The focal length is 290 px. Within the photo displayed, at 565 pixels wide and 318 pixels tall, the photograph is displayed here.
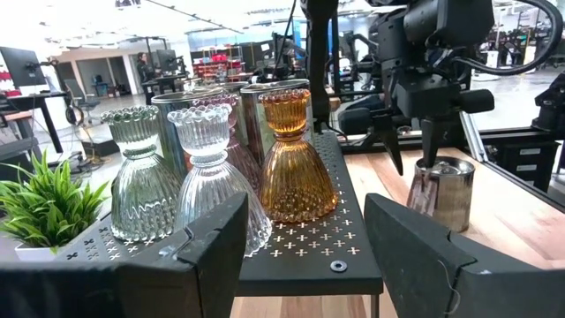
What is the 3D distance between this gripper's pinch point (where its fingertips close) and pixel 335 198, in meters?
0.123

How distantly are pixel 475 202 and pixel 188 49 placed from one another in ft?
12.490

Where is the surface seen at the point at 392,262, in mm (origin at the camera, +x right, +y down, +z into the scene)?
(32, 30, 86)

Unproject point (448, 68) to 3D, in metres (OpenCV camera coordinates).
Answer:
(0.200, -0.115, 0.345)

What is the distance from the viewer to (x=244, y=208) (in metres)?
0.094

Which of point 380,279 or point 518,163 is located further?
point 518,163

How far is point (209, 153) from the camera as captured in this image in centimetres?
17.4

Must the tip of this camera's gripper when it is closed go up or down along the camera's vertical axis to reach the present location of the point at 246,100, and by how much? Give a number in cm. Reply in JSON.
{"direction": "up", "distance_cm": 8.7}

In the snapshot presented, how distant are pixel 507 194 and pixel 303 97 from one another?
0.465 meters

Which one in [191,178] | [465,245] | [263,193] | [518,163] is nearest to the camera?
[465,245]

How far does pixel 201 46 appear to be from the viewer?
141.77 inches

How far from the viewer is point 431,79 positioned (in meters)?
0.329

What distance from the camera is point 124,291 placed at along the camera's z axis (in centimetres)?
3.5

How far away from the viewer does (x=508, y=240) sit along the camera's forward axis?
372mm

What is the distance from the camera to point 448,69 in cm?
34.5

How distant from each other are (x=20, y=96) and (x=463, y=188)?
3431mm

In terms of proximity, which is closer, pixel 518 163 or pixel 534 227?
pixel 534 227

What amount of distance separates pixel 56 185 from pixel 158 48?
3.781 meters

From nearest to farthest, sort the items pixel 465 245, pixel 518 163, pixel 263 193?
pixel 465 245
pixel 263 193
pixel 518 163

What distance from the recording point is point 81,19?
131.63 inches

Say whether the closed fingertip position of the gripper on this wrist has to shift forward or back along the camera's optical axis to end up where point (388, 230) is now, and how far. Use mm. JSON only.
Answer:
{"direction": "back", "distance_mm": 22}

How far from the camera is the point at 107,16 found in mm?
3386

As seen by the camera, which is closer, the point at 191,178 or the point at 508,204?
the point at 191,178

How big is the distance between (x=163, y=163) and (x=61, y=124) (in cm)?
400.9

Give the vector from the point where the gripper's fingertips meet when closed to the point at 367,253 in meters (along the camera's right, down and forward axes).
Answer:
(0.040, 0.035, 0.062)

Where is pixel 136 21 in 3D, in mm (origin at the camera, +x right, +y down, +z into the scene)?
(-1814, -1723, 3454)

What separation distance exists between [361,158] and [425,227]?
64.5 centimetres
